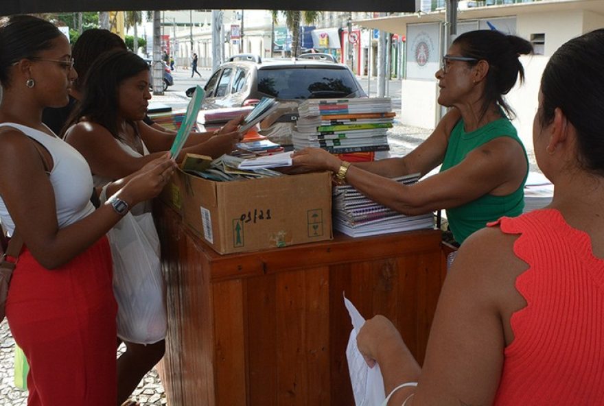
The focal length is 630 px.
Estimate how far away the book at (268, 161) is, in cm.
207.0
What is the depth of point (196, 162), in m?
2.145
